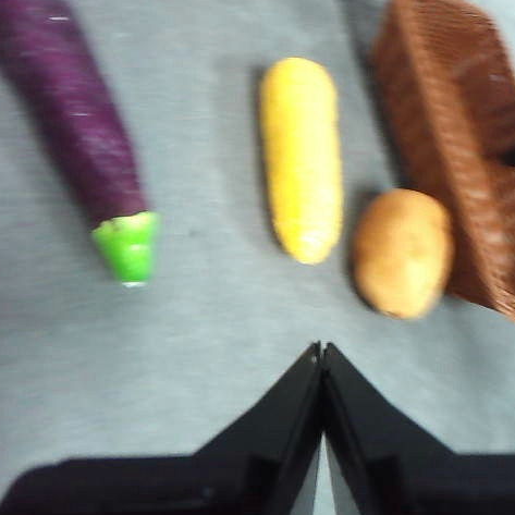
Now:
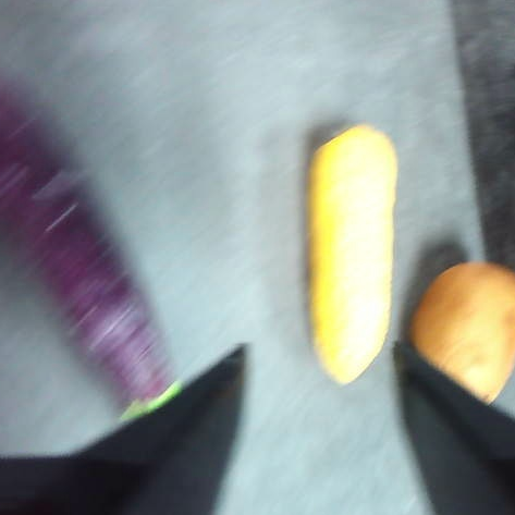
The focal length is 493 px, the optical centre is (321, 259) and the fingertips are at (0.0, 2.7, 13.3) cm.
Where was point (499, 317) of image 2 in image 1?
[427, 219]
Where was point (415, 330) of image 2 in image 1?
[357, 242]
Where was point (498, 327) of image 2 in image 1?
[427, 226]
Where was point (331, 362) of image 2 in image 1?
[294, 240]
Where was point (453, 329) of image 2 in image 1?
[391, 229]
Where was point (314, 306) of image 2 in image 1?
[273, 195]
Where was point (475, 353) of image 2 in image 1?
[412, 246]
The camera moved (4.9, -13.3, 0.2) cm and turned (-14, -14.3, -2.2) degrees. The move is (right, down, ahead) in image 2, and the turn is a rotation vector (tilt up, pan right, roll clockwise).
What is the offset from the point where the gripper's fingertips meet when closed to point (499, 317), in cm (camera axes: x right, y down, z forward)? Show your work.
In image 1: (427, 219)
Lens distortion: small
Corrected for the turn = (427, 219) rotated by (14, 14.3, 2.2) degrees = (581, 89)
Shift in y = 89 − 317 = -228 px
Pixels from centre = 89 − 259 = -170 px
Depth = (focal length × move down − pixels from centre × move ahead) ÷ shift = (493 × (-13.3) − (-170) × 0.2) ÷ (-228) = (-6556.9 − (-34)) ÷ (-228) = -6522.9 ÷ (-228) = 28.6 cm
Right of the camera = (x − centre x) × depth ÷ focal length = (499 − 321) × 28.6 ÷ 493 = 10.3 cm
Down from the camera = (y − centre y) × depth ÷ focal length = (317 − 259) × 28.6 ÷ 493 = 3.4 cm
Offset = (right, down, depth) − fingertips = (10.3, 3.4, 28.6) − (0.0, 2.7, 13.3) = (10.3, 0.7, 15.3) cm
Between the fingers? no
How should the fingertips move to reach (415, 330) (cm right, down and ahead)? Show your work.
In image 1: (357, 242)
Lens distortion: small
Corrected for the turn = (357, 242) rotated by (14, 14.3, 2.2) degrees = (494, 117)
Shift in y = 117 − 330 = -213 px
Pixels from centre = 117 − 259 = -142 px
Depth = (focal length × move down − pixels from centre × move ahead) ÷ shift = (493 × (-13.3) − (-142) × 0.2) ÷ (-213) = (-6556.9 − (-28.4)) ÷ (-213) = -6528.5 ÷ (-213) = 30.7 cm
Right of the camera = (x − centre x) × depth ÷ focal length = (415 − 321) × 30.7 ÷ 493 = 5.9 cm
Down from the camera = (y − centre y) × depth ÷ focal length = (330 − 259) × 30.7 ÷ 493 = 4.4 cm
Offset = (right, down, depth) − fingertips = (5.9, 4.4, 30.7) − (0.0, 2.7, 13.3) = (5.9, 1.7, 17.4) cm
Between the fingers? no
